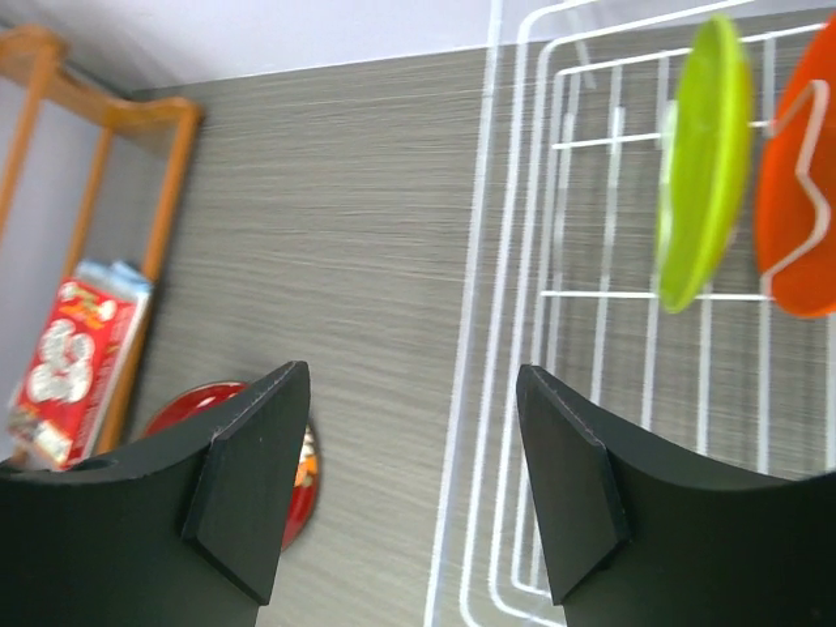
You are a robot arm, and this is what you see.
- After mirroring the image left-to-right, is the orange plate located at (805, 284) on the right or left side?
- left
- Right or left: which direction should I push the orange plate located at (805, 284) to close its gap with the photo's centre line?
- left
